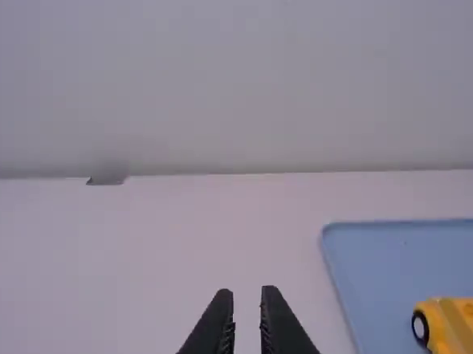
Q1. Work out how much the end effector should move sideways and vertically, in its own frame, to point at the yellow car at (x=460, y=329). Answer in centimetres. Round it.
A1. Shift 17 centimetres to the right and 13 centimetres down.

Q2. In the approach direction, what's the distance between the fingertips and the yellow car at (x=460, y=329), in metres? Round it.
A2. Close to 0.10 metres.

